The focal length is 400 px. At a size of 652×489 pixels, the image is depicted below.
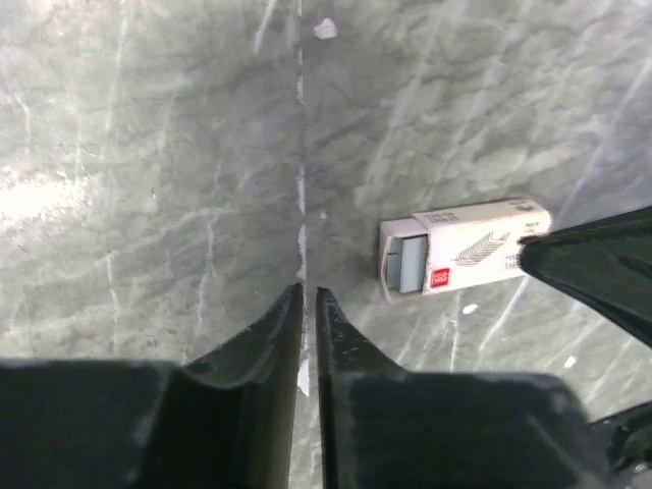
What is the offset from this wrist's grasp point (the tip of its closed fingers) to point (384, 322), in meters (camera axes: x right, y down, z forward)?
(0.033, 0.017, 0.033)

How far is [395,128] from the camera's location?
143 millimetres

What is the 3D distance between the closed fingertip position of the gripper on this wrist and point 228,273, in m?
0.030

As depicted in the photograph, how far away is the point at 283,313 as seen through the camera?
112 millimetres

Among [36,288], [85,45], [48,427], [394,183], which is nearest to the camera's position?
[48,427]

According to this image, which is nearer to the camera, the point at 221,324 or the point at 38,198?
the point at 38,198

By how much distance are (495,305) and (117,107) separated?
185 millimetres

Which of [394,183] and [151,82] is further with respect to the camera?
[394,183]

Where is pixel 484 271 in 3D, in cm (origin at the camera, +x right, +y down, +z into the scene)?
(6.6, 1.0, 16.4)

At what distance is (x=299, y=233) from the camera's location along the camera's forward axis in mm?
149

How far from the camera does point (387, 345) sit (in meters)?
0.190

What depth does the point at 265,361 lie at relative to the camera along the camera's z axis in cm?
8.0

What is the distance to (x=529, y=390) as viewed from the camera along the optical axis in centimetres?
3.3

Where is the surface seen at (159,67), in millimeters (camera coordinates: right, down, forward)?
(-47, -51, 112)

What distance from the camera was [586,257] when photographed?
148mm

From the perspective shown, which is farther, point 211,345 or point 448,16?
point 211,345

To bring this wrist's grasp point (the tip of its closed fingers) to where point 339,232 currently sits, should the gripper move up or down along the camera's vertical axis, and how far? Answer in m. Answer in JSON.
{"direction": "up", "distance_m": 0.023}

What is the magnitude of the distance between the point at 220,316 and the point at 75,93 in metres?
0.087

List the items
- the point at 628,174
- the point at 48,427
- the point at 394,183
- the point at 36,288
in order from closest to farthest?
the point at 48,427
the point at 36,288
the point at 394,183
the point at 628,174

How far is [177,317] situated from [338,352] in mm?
85

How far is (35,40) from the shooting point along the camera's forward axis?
100 millimetres

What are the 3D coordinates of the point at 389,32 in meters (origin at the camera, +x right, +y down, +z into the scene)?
(0.021, -0.070, 0.128)

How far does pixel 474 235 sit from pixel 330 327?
0.267ft

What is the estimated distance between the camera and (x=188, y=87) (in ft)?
0.381

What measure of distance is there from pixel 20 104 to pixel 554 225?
0.213 metres

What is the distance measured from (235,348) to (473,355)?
0.165m

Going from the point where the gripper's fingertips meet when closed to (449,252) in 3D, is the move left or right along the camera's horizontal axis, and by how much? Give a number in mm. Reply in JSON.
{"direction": "right", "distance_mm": 54}
